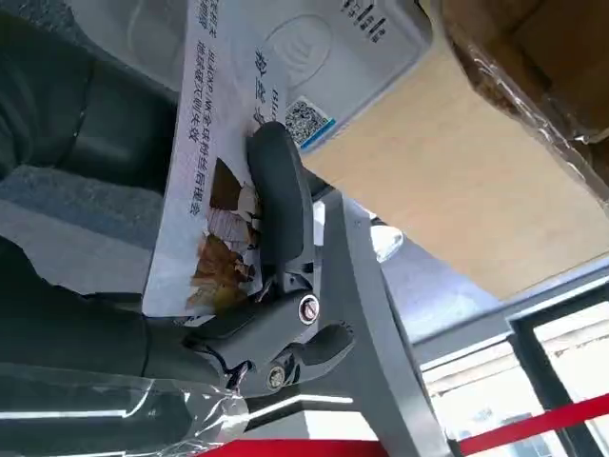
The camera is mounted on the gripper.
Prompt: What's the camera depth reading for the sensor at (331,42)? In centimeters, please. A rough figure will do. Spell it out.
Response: Seventeen centimetres.

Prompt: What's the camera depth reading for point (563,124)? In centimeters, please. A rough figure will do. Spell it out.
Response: Twelve centimetres.

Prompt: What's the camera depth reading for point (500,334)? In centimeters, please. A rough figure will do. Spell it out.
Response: Three hundred twenty-eight centimetres.

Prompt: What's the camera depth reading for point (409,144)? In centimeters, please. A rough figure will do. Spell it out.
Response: Twenty-seven centimetres.

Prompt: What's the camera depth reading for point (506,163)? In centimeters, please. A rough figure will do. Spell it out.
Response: Thirty-one centimetres.

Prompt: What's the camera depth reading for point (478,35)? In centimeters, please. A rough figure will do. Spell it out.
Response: Eleven centimetres.

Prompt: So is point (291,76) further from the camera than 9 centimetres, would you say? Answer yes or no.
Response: Yes.

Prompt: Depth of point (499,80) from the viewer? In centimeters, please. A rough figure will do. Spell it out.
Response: Eleven centimetres.

